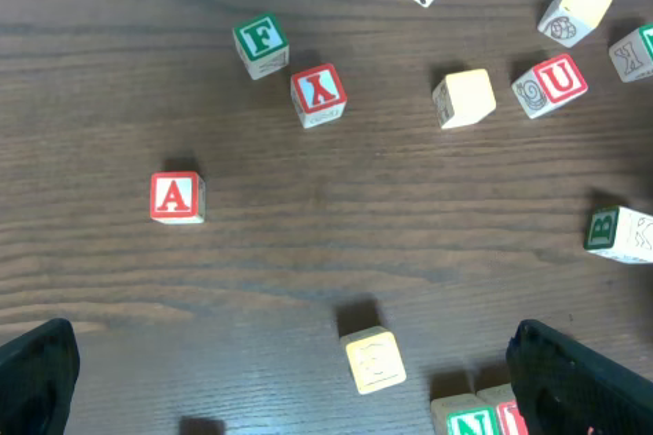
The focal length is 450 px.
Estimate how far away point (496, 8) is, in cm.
34.8
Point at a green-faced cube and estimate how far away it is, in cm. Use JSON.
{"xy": [624, 234], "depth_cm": 28.5}
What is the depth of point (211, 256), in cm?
30.9
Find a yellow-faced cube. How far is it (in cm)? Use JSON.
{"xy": [371, 344], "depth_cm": 27.0}
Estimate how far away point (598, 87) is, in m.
0.336
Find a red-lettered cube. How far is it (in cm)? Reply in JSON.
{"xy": [178, 196], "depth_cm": 28.5}
